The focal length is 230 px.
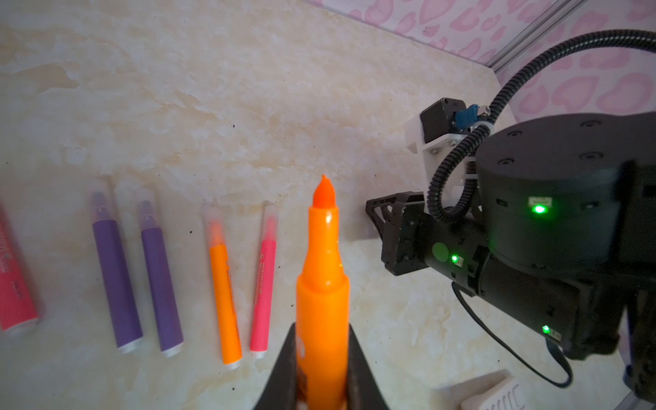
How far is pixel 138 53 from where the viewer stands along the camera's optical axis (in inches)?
10.08

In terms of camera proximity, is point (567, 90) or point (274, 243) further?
point (567, 90)

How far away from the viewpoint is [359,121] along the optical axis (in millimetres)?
358

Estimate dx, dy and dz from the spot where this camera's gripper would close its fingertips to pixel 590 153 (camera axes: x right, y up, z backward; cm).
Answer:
(11.6, 7.1, -0.3)

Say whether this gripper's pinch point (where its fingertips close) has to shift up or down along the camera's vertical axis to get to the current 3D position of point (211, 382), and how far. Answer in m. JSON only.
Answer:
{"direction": "down", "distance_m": 0.088}

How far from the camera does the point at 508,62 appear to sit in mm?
628

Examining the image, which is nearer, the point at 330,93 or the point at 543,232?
the point at 543,232

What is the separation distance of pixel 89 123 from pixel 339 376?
29.4 centimetres

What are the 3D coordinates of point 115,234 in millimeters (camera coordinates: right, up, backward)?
(-169, -23, -190)

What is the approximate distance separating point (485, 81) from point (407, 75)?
11.52 inches

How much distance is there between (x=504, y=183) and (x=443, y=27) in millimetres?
601

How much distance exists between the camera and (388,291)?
28.3 centimetres

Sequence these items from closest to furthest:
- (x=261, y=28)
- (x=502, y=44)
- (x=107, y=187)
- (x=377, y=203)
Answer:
(x=107, y=187) → (x=377, y=203) → (x=261, y=28) → (x=502, y=44)

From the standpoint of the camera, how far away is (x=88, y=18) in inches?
9.70

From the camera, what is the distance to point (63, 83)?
0.22 meters

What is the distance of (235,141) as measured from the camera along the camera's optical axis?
10.50 inches

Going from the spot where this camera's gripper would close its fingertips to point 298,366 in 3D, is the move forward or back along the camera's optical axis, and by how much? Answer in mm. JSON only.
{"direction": "back", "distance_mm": 30}

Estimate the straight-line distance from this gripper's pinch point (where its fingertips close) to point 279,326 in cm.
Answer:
15.1

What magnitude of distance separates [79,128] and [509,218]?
0.34 meters

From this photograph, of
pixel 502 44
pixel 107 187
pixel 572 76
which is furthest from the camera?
pixel 502 44

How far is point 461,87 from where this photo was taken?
0.52 meters

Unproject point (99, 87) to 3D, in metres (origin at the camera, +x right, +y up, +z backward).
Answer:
(-0.220, 0.110, -0.229)

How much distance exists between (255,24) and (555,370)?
0.67m

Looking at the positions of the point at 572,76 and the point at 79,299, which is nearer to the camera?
the point at 79,299

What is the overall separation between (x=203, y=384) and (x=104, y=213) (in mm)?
158

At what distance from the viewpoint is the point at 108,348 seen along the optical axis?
174mm

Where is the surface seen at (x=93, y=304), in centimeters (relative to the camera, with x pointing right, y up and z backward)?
(-17.6, -7.2, -17.8)
